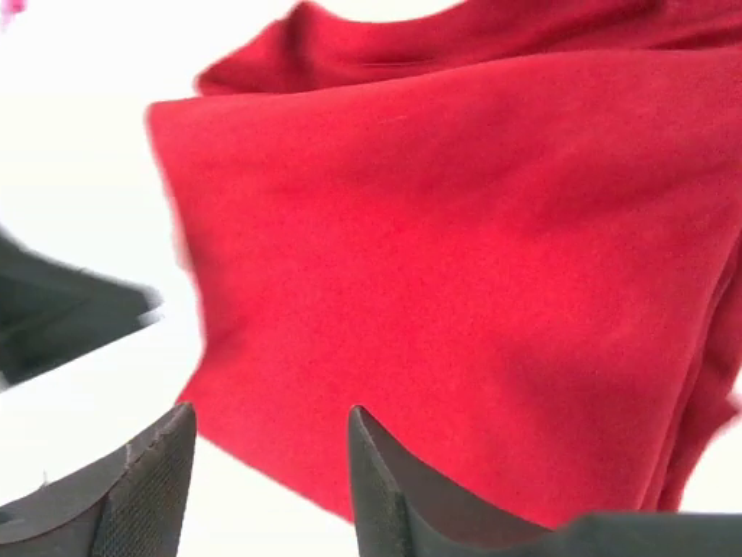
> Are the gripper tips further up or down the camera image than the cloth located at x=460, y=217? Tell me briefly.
In the camera image, the gripper tips appear further down.
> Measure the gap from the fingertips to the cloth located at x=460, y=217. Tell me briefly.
My estimate: 12.9 cm.
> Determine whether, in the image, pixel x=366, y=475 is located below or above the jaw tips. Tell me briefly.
Pixel x=366, y=475 appears below the jaw tips in the image.
